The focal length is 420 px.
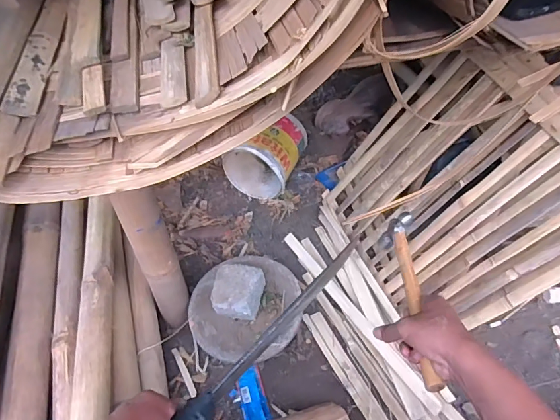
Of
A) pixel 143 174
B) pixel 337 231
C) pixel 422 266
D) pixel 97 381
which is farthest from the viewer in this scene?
pixel 337 231

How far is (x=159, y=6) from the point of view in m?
0.444

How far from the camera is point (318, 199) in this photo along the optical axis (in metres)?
1.151

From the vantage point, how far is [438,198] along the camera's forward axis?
87.4 cm

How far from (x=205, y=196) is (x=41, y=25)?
28.23 inches

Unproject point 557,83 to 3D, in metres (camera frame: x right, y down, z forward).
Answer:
(0.462, -0.211, 0.706)

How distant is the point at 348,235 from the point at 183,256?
1.385ft

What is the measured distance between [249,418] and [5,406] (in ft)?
1.412

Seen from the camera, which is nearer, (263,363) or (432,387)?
(432,387)

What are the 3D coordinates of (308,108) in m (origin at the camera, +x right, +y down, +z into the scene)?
(0.094, -0.340, 1.401)

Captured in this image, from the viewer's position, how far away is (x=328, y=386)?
855 mm

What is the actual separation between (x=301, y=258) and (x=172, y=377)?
400mm

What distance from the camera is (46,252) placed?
89.0 cm

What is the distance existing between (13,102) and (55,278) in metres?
0.581

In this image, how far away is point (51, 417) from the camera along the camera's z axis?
708 mm

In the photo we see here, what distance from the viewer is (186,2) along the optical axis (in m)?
0.467

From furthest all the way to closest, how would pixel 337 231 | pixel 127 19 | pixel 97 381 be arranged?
pixel 337 231 > pixel 97 381 > pixel 127 19

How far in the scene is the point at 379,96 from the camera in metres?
1.264

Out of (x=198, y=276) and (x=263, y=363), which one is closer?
(x=263, y=363)

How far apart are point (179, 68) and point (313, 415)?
0.617 m

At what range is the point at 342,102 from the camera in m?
1.238

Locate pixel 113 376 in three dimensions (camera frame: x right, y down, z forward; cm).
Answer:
(-31.3, 31.3, 77.3)

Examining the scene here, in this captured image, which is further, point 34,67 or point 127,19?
point 127,19
